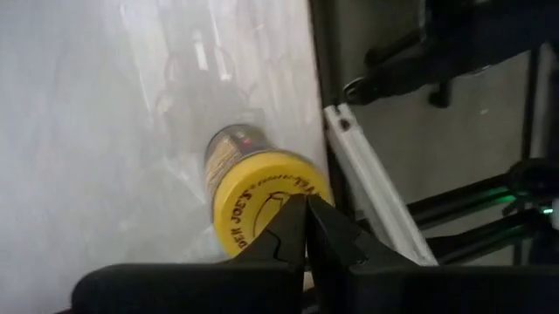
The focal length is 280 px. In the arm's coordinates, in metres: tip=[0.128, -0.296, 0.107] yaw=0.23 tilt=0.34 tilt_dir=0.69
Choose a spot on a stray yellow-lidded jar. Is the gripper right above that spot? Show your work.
Stray yellow-lidded jar: pixel (261, 196)
Where the gripper would land: (245, 152)
Gap right in the picture ≈ -0.014 m (measured parallel to the ground, though from here the point appears right of the landing spot)
Gap up in the picture ≈ 0.000 m
Picture right, in the arm's axes = (cos(yaw), sin(yaw)) = (cos(0.23), sin(0.23)) = (0.974, 0.228)
Picture up, in the arm's axes = (-sin(yaw), cos(yaw)) = (-0.228, 0.974)
Move = gap right * picture right + gap up * picture up = -0.014 * (0.974, 0.228) + 0.000 * (-0.228, 0.974) = (-0.014, -0.003) m
Target = tip + move = (0.128, -0.296) + (-0.014, -0.003) = (0.114, -0.299) m
Distance to move = sqrt((-0.014)^2 + (-0.003)^2) = 0.014 m
Lined up (within 0.02 m)? 0.014 < 0.02, so yes
